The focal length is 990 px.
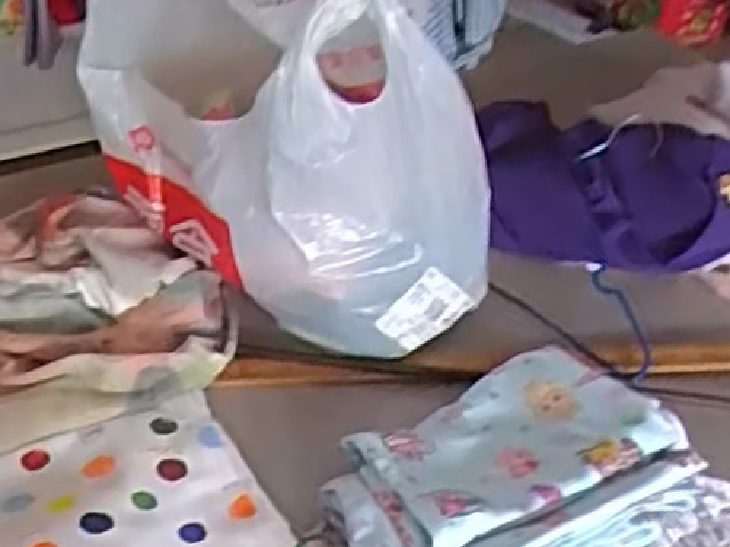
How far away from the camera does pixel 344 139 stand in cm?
63.3

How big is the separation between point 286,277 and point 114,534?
0.706 ft

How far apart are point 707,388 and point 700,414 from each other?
0.113ft

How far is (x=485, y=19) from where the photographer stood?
2768 millimetres

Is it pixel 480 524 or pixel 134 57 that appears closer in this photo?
pixel 480 524

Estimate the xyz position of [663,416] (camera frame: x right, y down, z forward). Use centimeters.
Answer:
(19.3, 9.3, 66.8)

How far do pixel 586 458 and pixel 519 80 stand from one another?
0.90 metres

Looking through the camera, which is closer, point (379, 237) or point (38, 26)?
point (379, 237)

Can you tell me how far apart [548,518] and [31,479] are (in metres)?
0.33

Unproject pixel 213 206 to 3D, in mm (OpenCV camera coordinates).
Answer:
(-111, -49, 715)

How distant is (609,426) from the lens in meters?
0.65

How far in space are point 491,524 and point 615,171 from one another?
1.359 ft

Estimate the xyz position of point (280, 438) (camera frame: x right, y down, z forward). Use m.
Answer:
(-0.065, 0.126, 0.756)

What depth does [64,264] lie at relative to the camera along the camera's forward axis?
76.6 centimetres

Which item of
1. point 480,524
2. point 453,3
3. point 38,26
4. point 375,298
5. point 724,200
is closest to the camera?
point 480,524

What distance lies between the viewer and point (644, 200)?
0.87m

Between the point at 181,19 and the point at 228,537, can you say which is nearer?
the point at 228,537

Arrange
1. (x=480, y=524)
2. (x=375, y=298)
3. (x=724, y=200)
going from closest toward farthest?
1. (x=480, y=524)
2. (x=375, y=298)
3. (x=724, y=200)

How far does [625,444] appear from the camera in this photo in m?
0.64

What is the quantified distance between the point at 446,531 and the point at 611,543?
102mm

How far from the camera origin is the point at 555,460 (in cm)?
63.5

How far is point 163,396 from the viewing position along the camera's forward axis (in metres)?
0.69

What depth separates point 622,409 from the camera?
0.66 meters
